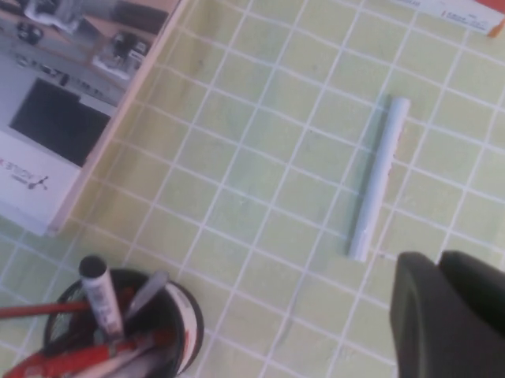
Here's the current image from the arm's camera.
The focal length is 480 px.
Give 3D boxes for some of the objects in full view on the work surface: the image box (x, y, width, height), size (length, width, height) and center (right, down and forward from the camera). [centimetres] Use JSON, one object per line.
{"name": "white marker", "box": [79, 255, 45, 84], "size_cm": [5.1, 1.6, 13.2], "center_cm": [-8.9, 7.7, 33.6]}

